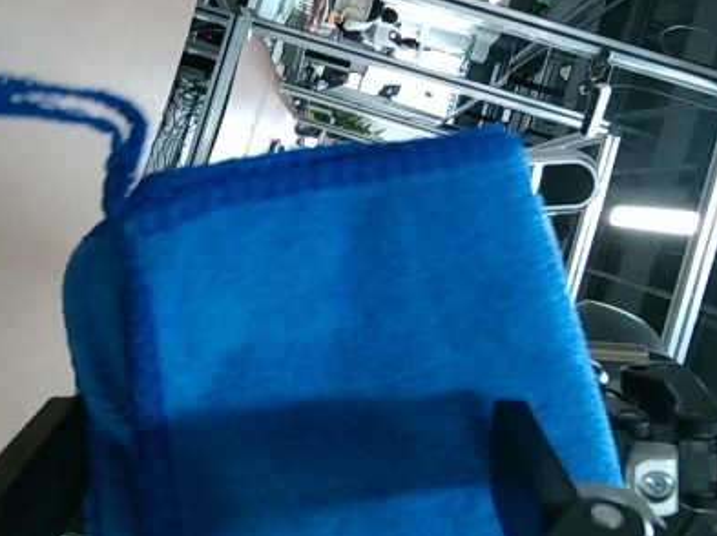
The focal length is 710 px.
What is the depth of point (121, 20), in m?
1.065
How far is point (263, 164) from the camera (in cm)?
15.0
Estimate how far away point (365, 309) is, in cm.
15.1
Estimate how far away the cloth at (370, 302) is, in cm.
15.3
